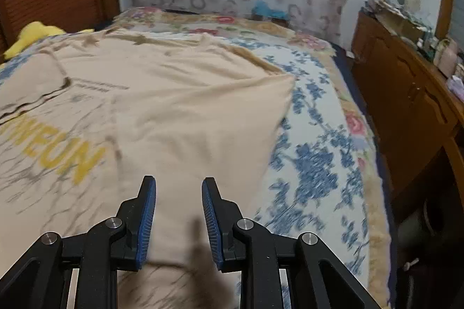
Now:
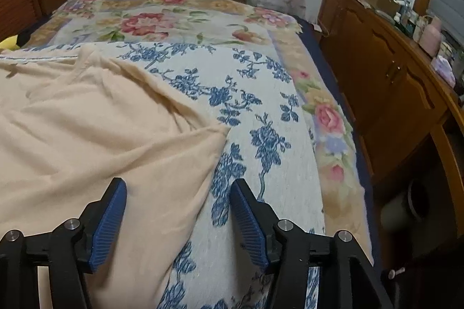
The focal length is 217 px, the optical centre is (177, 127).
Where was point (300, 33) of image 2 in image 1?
[334, 57]
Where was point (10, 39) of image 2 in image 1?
[87, 31]
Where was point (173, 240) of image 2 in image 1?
[279, 114]
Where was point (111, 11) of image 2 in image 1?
[169, 23]
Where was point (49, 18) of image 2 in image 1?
[112, 22]
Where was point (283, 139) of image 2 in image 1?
[321, 89]
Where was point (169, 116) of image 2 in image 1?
[265, 72]
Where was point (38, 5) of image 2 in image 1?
[101, 9]
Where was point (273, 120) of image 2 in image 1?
[315, 81]
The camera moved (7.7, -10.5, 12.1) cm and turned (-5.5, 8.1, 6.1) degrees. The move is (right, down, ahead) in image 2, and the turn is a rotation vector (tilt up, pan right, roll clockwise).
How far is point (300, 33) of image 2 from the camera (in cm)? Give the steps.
Match in image 1: (334, 57)
Lens distortion: too large to triangulate
Estimated depth: about 88.7 cm
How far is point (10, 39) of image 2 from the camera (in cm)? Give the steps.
Match in image 1: (87, 31)
Lens distortion: too large to triangulate
Estimated depth: about 55.2 cm
